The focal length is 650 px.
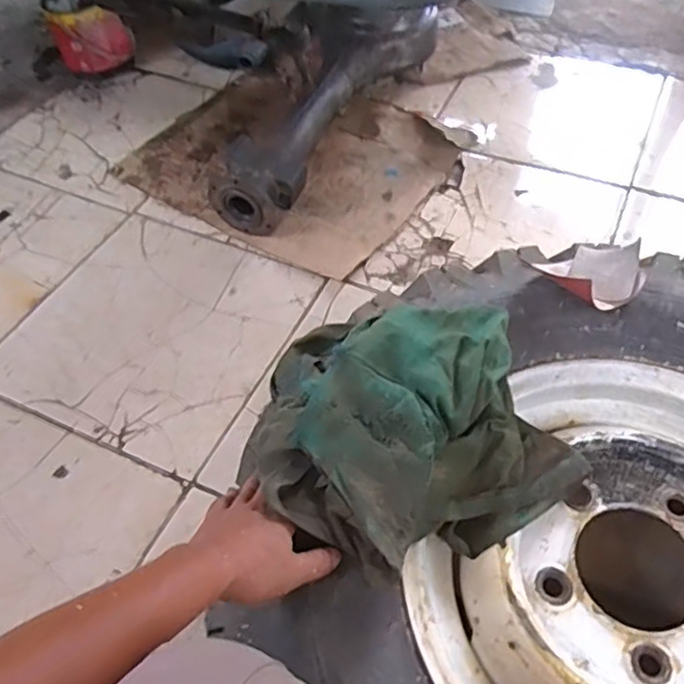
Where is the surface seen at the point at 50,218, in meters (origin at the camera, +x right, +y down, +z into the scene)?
(-0.524, -0.222, 1.175)

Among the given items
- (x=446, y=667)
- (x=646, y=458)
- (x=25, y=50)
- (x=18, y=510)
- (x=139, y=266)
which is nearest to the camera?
(x=446, y=667)

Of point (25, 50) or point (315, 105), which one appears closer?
point (315, 105)

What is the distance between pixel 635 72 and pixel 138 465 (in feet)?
4.194

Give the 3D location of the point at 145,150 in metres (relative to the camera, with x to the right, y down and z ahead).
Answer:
(-0.382, -0.373, 1.264)

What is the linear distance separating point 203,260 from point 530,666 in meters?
0.780

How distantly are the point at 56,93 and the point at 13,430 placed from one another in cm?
88.4

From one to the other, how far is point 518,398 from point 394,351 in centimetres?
18.2

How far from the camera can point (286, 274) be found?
106.0 centimetres

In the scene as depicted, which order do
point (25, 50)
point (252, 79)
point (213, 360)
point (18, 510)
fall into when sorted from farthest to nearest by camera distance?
point (25, 50)
point (252, 79)
point (213, 360)
point (18, 510)

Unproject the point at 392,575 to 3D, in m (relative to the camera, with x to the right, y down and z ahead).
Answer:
(0.042, 0.191, 0.532)

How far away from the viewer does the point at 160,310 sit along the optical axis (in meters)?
1.020

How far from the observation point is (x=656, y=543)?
0.739 metres

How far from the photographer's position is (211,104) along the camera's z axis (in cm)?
134.0

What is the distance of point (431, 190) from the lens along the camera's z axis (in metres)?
1.172

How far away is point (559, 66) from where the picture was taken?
4.634 ft

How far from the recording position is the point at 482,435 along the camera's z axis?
0.640 metres

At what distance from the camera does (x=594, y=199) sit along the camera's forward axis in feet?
3.719

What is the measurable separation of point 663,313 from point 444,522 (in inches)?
13.49

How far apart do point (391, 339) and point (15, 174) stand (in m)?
0.997

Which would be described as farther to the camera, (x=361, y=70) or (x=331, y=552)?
(x=361, y=70)

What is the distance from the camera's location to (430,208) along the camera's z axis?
1141 millimetres

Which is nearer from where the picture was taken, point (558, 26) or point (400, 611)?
point (400, 611)
